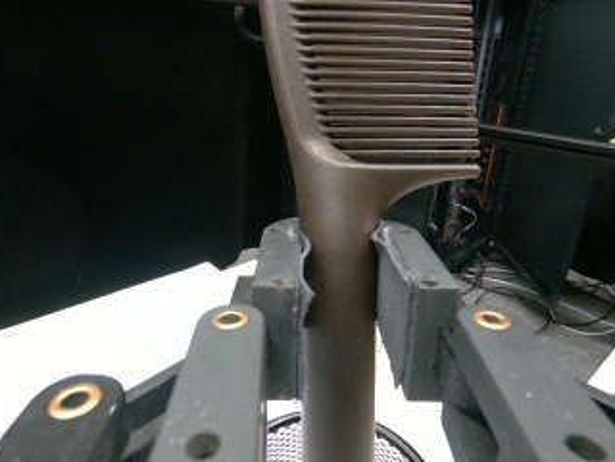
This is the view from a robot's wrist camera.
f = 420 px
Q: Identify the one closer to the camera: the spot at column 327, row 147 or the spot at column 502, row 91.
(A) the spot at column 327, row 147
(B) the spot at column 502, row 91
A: A
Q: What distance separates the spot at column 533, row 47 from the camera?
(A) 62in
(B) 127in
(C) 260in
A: A
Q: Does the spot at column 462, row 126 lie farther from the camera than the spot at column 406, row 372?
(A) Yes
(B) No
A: A
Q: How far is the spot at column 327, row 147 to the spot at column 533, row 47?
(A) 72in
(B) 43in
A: A
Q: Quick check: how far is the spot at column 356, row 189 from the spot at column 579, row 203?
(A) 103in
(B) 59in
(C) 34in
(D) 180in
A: B
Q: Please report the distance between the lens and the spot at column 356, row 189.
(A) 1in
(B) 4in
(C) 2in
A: B
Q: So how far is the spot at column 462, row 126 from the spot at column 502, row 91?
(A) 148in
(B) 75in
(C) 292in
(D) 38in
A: B
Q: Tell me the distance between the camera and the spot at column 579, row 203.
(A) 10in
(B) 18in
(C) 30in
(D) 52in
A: D
